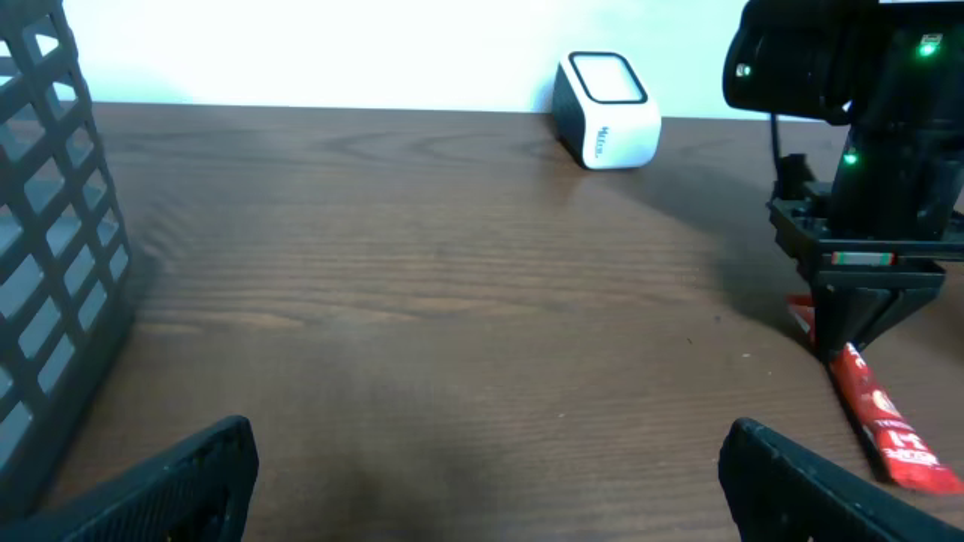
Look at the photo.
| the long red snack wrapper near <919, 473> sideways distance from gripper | Right by 231 millimetres. |
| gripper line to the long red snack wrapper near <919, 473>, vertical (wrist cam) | Down by 138 millimetres. |
